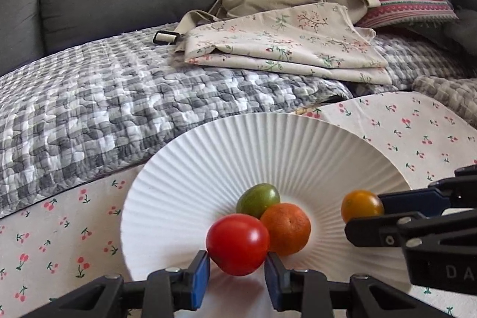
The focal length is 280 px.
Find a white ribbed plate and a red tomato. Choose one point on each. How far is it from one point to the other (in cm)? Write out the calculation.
White ribbed plate: pixel (195, 182), depth ≈ 22.4 cm
Red tomato: pixel (237, 242), depth ≈ 14.0 cm
Gap in the image plane ≈ 4.9 cm
Depth gap = 22.4 − 14.0 = 8.4 cm
Distance = √(gap in the image plane² + depth gap²) = √(4.9² + 8.4²) = 9.7 cm
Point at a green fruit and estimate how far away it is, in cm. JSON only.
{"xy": [260, 196], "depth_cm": 20.3}
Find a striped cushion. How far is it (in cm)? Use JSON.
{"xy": [408, 0], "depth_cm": 39.6}
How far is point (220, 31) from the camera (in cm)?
41.7
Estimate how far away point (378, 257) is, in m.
0.17
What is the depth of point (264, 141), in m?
0.25
